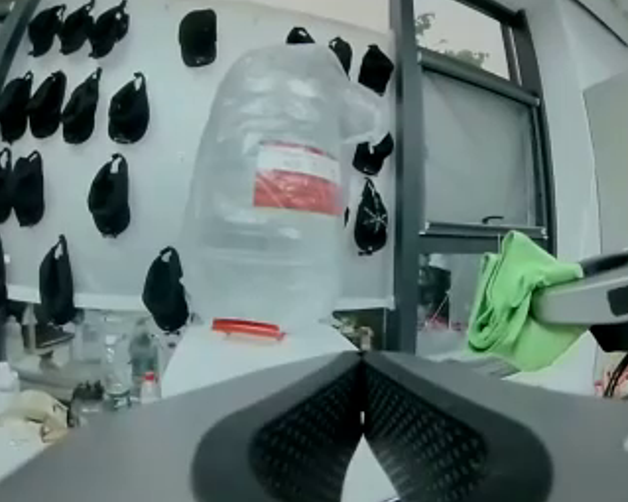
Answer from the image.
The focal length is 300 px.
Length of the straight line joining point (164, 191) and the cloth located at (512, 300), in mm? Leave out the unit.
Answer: 1054
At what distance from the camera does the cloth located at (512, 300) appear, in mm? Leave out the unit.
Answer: 197
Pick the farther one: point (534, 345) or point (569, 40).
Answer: point (569, 40)
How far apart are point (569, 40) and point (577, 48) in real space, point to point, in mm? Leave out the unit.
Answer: 80
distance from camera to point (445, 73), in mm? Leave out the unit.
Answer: 1144
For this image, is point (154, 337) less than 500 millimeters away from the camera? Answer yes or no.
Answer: No
